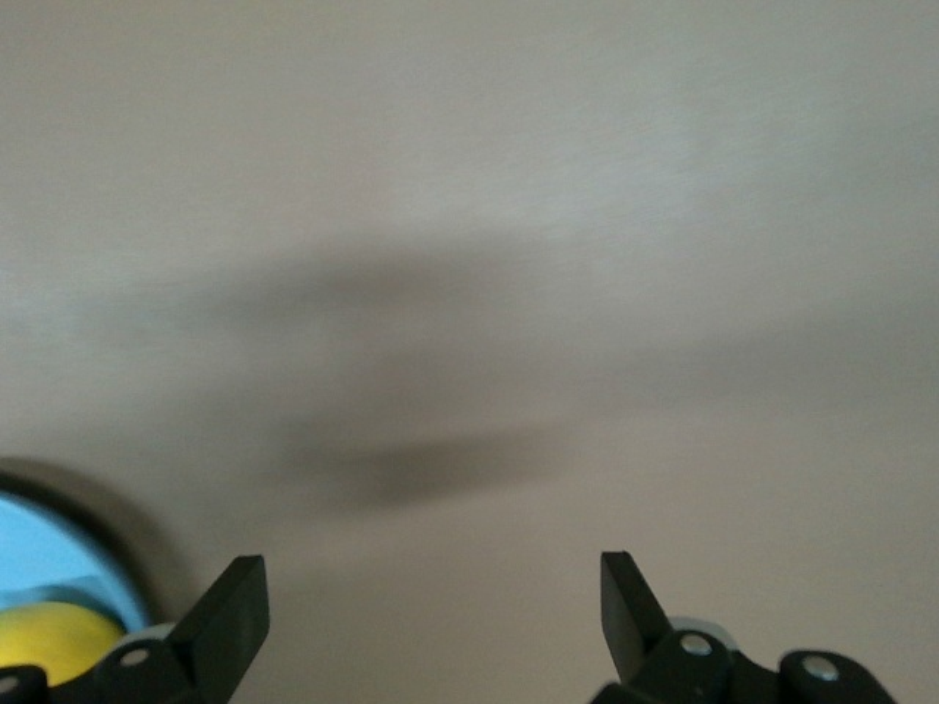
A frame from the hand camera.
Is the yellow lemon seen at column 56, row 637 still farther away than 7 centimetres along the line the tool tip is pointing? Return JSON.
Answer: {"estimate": true}
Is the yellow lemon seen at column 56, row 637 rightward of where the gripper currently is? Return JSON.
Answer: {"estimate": false}
